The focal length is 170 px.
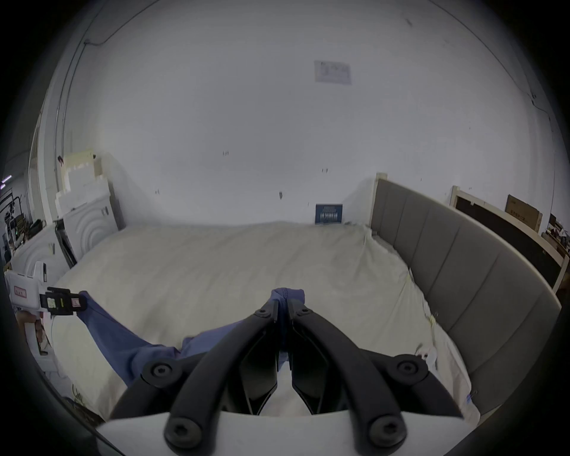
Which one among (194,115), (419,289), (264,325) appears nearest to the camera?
(264,325)

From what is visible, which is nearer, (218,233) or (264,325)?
(264,325)

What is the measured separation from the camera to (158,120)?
833mm

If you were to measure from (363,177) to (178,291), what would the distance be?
1.137 meters

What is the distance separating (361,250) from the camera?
71.1cm

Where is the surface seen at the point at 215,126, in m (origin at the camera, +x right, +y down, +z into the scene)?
(-0.438, -0.638, 0.874)

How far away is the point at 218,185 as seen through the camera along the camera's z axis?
3.389ft

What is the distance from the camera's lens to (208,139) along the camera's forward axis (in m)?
0.908

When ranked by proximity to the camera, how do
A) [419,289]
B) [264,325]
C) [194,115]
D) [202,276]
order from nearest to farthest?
1. [264,325]
2. [419,289]
3. [202,276]
4. [194,115]

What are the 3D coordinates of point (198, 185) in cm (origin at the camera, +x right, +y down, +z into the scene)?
(-59.3, -29.7, 103.6)

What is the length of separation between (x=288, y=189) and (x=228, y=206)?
0.416 metres

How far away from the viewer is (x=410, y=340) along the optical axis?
0.301 m

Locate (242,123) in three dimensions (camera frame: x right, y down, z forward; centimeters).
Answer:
(-26.0, -62.9, 86.9)

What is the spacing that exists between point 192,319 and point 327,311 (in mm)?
407

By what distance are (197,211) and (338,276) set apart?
1.033 meters

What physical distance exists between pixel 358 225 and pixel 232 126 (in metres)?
0.985

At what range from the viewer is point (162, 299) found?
18.40 inches

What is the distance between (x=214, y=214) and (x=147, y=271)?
2.039 ft

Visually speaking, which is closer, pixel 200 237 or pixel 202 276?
pixel 202 276

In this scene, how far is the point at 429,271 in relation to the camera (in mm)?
419

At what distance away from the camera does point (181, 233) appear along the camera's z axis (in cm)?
96.3

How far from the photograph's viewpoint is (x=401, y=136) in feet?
2.696

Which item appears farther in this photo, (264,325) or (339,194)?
(339,194)
